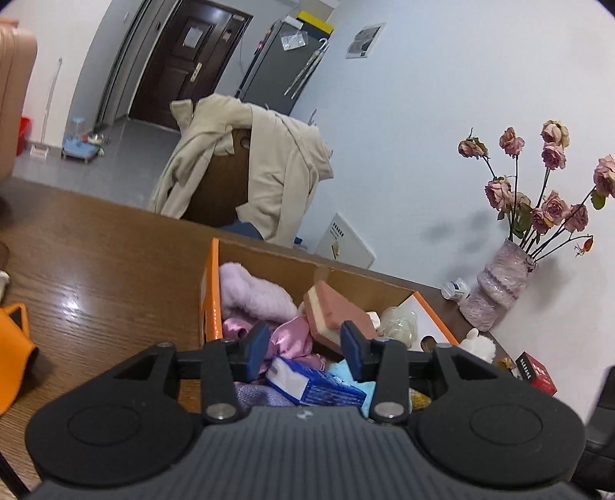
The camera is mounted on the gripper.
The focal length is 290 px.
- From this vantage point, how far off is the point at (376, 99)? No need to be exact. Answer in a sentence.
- From the lens, the point at (376, 99) is about 143 cm away.
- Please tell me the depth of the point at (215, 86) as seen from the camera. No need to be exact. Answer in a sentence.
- The image puts the point at (215, 86) at a depth of 358 cm.
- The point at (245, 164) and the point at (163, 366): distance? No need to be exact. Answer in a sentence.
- The actual distance between the point at (245, 164) and the point at (163, 366) is close to 90 cm.
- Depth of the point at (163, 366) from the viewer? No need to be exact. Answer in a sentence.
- From the viewpoint of this photo, the point at (163, 366) is 8 cm away.
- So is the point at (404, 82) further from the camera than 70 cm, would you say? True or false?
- true
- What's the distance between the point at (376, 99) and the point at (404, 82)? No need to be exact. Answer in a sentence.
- The distance separating the point at (376, 99) and the point at (404, 82) is roughly 23 cm.
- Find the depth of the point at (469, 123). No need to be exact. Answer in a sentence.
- The distance between the lens and the point at (469, 123) is 87 cm.
